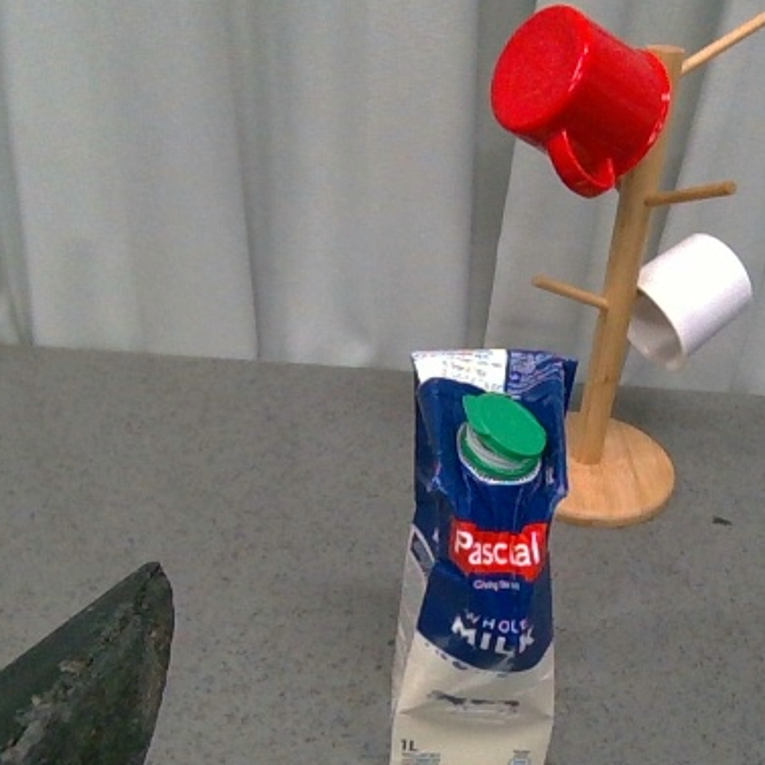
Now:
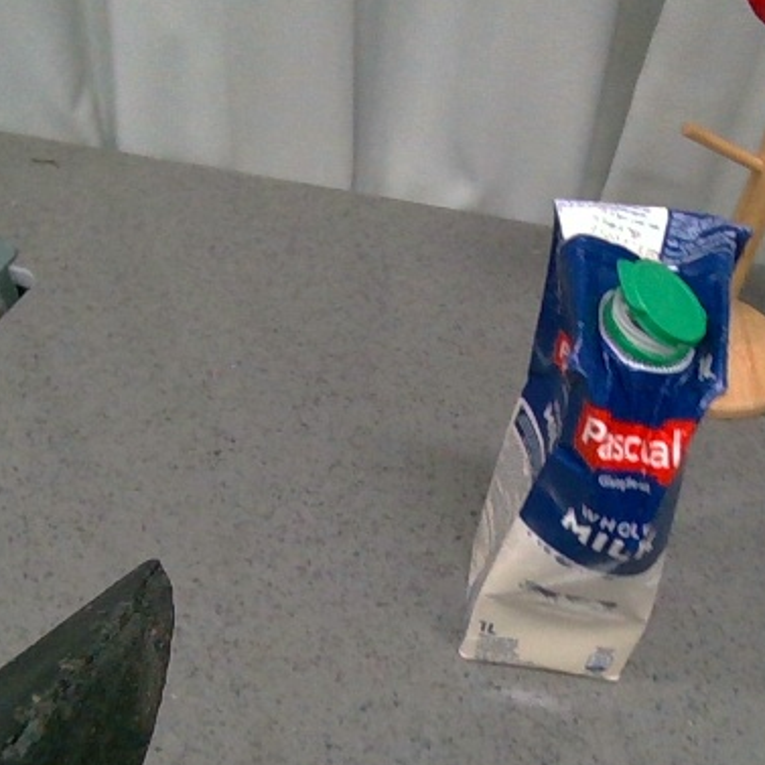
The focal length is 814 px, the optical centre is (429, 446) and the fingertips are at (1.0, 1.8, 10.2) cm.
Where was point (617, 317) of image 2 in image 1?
[470, 443]
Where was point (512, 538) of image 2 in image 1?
[414, 652]
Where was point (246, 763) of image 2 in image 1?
out of view
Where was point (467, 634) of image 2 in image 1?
[391, 755]
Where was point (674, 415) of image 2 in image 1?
[530, 519]
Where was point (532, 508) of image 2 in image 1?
[426, 620]
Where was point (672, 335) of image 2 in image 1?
[516, 452]
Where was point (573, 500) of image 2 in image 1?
[456, 606]
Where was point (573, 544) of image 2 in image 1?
[464, 648]
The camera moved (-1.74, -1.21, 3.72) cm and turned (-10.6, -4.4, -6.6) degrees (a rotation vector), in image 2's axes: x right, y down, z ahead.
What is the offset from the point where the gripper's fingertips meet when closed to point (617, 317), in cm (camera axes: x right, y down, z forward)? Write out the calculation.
Match in image 1: (470, 443)
Lens distortion: small
Without the rotation = (470, 443) rotated by (10.6, 4.4, 6.6) degrees = (543, 299)
Shift in x = 543 - 617 = -74 px
Pixels from centre = 543 - 429 = 114 px
Depth = (focal length * move right - pixels from centre * move ahead) / shift = (814 * (-1.74) - 114 * 3.72) / (-74) = (-1416.36 - 424.08) / (-74) = -1840.44 / (-74) = 24.9 cm
Right of the camera = (x - centre x) * depth / focal length = (617 - 429) * 24.9 / 814 = 5.8 cm
Down from the camera = (y - centre y) * depth / focal length = (317 - 446) * 24.9 / 814 = -3.9 cm
Offset = (right, down, depth) - fingertips = (5.8, -3.9, 24.9) - (1.0, 1.8, 10.2) = (4.8, -5.7, 14.7) cm
If I closed now, would that point be between the fingertips? no
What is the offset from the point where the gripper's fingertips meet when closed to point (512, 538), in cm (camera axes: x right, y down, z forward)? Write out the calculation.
Match in image 1: (414, 652)
Lens distortion: small
Without the rotation = (414, 652) rotated by (10.6, 4.4, 6.6) degrees = (462, 498)
Shift in x = 462 - 512 = -50 px
Pixels from centre = 462 - 429 = 33 px
Depth = (focal length * move right - pixels from centre * move ahead) / shift = (814 * (-1.74) - 33 * 3.72) / (-50) = (-1416.36 - 122.76) / (-50) = -1539.12 / (-50) = 30.8 cm
Right of the camera = (x - centre x) * depth / focal length = (512 - 429) * 30.8 / 814 = 3.1 cm
Down from the camera = (y - centre y) * depth / focal length = (538 - 446) * 30.8 / 814 = 3.5 cm
Offset = (right, down, depth) - fingertips = (3.1, 3.5, 30.8) - (1.0, 1.8, 10.2) = (2.1, 1.7, 20.6) cm
If I closed now, would that point be between the fingertips? no
